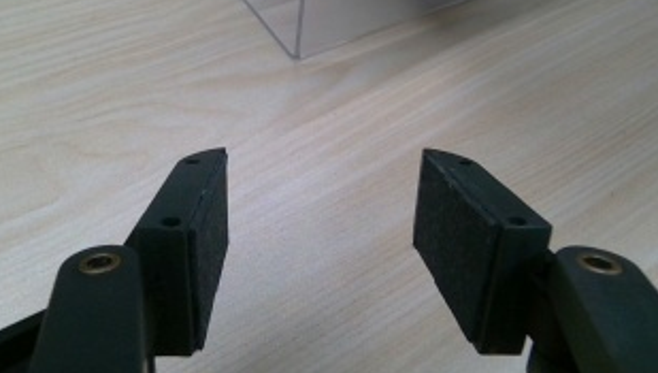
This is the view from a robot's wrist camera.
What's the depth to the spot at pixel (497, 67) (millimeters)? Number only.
219
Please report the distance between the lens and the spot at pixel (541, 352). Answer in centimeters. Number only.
7.8
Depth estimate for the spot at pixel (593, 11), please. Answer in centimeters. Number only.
25.6
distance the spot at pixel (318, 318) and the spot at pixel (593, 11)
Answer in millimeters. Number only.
226
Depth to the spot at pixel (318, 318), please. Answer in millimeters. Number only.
142
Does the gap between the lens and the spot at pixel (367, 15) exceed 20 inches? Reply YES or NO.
NO.
